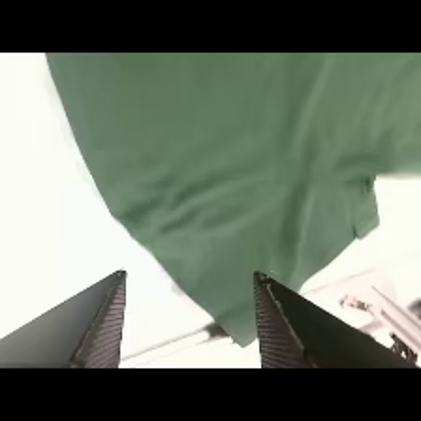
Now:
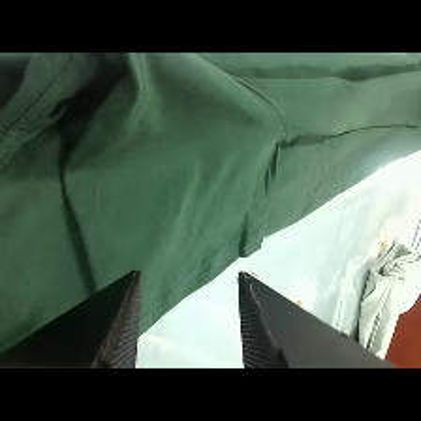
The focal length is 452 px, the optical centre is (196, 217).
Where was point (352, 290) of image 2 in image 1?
out of view
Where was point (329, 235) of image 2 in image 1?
out of view
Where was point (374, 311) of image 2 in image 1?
out of view
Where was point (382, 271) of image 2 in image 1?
out of view
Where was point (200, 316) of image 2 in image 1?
out of view
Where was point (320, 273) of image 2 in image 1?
out of view
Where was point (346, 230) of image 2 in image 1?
out of view
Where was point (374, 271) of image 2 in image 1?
out of view
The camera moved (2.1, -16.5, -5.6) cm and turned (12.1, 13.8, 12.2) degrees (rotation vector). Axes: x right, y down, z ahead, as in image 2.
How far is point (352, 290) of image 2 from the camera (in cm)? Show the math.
Same point in image 1: out of view, so can't triangulate
Depth ≈ 67.3 cm
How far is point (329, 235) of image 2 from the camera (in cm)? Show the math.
Same point in image 1: out of view, so can't triangulate
Depth ≈ 52.6 cm
